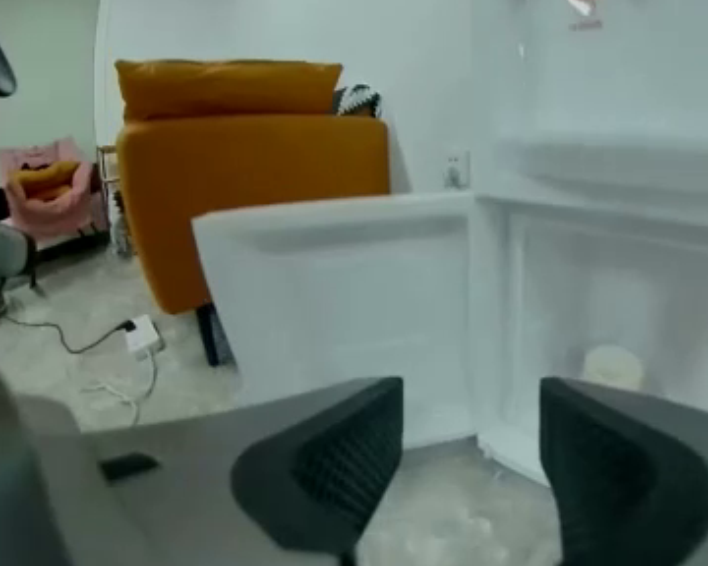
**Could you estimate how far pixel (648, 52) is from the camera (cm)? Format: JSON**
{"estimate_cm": 9.9}

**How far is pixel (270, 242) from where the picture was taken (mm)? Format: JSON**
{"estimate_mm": 305}

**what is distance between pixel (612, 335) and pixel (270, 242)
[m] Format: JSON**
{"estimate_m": 0.353}

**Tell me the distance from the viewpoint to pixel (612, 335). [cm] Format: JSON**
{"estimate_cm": 21.9}

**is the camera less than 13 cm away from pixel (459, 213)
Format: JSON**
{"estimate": false}

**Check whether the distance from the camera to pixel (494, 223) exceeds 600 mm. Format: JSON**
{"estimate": false}

